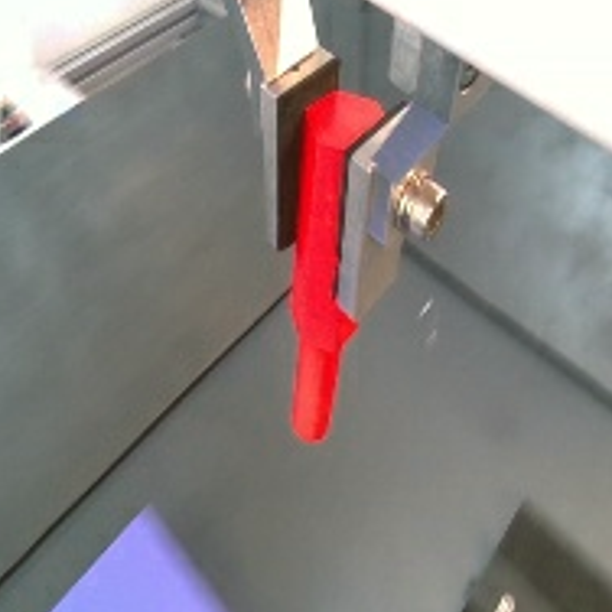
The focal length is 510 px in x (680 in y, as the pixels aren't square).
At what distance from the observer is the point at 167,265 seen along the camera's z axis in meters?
0.468

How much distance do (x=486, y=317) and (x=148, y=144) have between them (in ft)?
1.163

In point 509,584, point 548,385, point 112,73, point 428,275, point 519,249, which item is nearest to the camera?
point 509,584

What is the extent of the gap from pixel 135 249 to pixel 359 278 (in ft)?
1.193

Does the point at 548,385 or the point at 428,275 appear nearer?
the point at 548,385

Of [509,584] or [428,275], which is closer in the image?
[509,584]

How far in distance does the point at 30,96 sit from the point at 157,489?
0.339 meters

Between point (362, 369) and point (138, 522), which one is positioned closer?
point (138, 522)

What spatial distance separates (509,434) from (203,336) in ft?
0.948

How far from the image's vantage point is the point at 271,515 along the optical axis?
414 mm

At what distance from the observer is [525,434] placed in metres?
0.455

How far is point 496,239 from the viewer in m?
0.527

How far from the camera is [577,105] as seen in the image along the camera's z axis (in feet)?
0.222

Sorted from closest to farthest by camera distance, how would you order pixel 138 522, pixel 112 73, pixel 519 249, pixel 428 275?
pixel 138 522 < pixel 519 249 < pixel 428 275 < pixel 112 73

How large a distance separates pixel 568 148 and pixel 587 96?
1.618 feet

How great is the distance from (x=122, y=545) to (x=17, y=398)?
131 millimetres

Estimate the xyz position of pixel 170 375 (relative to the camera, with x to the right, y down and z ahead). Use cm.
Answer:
(-12.4, 4.8, 46.4)

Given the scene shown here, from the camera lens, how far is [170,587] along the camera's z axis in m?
0.329

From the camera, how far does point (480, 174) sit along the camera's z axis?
540mm

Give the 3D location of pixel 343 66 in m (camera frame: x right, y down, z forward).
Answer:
(0.042, -0.204, 0.596)

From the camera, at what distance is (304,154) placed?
5.50 inches

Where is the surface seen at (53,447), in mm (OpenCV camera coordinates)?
(-205, 86, 404)

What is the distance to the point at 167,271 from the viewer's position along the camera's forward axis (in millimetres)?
467
